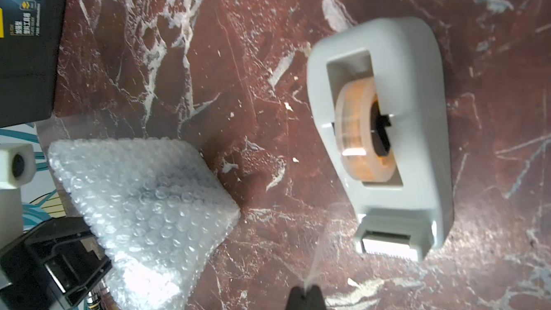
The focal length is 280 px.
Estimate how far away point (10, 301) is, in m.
0.200
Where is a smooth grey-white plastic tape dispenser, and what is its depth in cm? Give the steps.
Pixel: (374, 68)
Edges: (370, 21), (390, 255)
Apparent size = √((390 − 370)² + (255 − 21)²) = 235 px
Physical size ≈ 11.3 cm
Depth = focal length × physical size / apparent size = 280 × 11.3 / 235 = 13.5 cm
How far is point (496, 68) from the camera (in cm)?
13.8
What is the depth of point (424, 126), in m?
0.131
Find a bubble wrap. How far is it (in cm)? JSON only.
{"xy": [157, 208], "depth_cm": 21.1}
